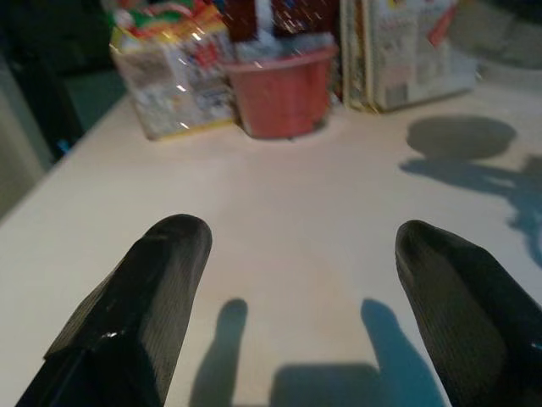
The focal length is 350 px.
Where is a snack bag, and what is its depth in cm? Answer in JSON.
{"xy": [170, 47], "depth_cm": 41.6}
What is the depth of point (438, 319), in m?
0.079
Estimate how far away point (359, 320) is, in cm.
15.8
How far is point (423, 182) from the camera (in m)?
0.258
